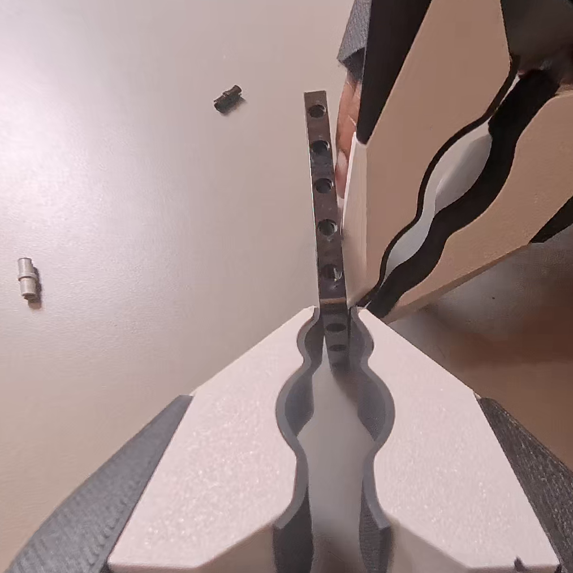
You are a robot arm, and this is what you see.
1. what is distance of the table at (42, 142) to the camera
Around 0.226 m.
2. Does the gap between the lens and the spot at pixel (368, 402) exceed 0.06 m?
yes
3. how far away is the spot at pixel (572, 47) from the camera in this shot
That's 0.129 m.
